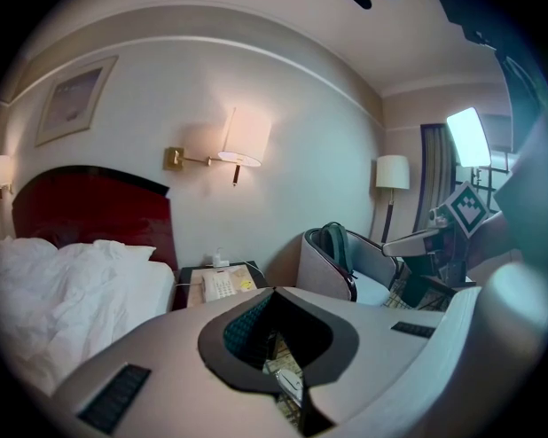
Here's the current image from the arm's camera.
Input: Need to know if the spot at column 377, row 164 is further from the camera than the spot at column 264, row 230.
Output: Yes
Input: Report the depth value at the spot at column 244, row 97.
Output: I'd estimate 70.8 centimeters.
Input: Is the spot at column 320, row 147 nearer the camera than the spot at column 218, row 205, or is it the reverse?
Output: Closer: the spot at column 218, row 205
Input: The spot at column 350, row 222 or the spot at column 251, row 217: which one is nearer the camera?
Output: The spot at column 251, row 217 is closest.
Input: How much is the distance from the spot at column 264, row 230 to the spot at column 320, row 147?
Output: They're about 85.7 centimeters apart.
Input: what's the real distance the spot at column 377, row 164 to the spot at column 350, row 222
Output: It comes to 85.3 centimeters.
